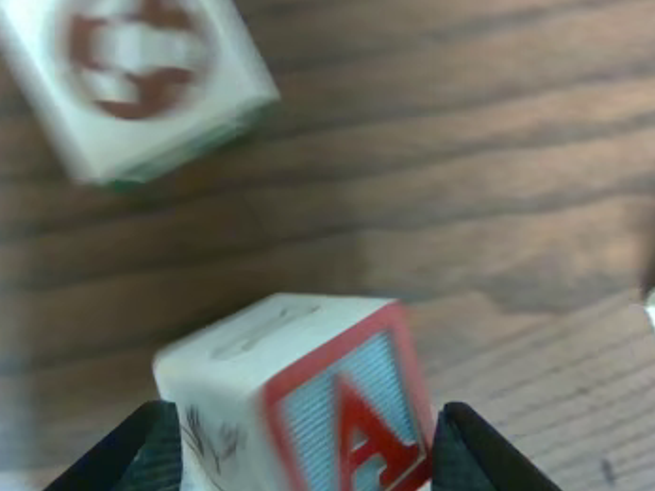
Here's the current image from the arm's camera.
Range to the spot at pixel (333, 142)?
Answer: 4.8 in.
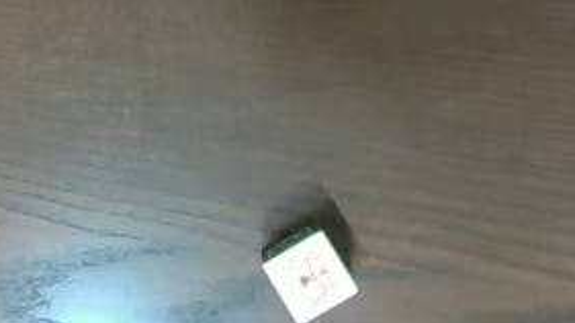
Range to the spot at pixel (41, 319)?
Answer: 12.4 in.
